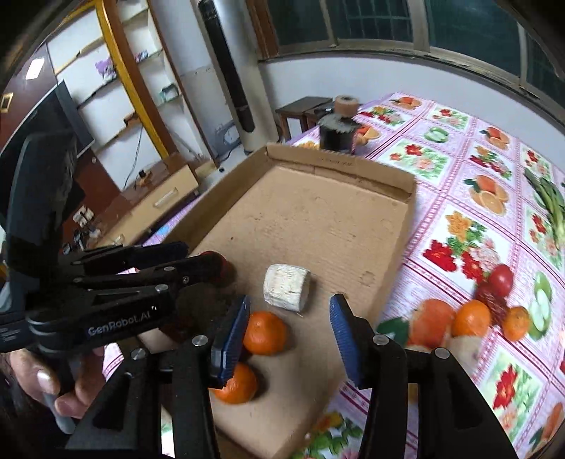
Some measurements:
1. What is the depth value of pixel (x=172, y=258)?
17.8 cm
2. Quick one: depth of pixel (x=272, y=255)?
21.1 cm
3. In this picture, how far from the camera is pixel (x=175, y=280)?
11.5 cm
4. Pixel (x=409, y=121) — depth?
35.2 cm
